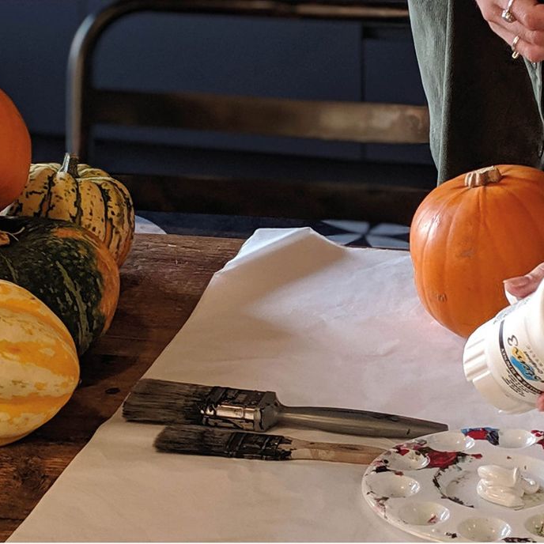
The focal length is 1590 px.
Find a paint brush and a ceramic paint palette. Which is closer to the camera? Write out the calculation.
Paint brush: pixel (256, 410), depth ≈ 108.3 cm
Ceramic paint palette: pixel (463, 512), depth ≈ 96.8 cm
Comparison: 96.8 < 108.3
Closer: ceramic paint palette
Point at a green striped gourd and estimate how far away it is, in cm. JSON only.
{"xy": [28, 268], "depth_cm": 115.1}
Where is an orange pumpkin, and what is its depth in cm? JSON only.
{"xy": [487, 239], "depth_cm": 122.4}
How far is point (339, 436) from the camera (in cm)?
108.3
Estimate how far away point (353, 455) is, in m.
1.045
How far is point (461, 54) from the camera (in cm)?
154.5
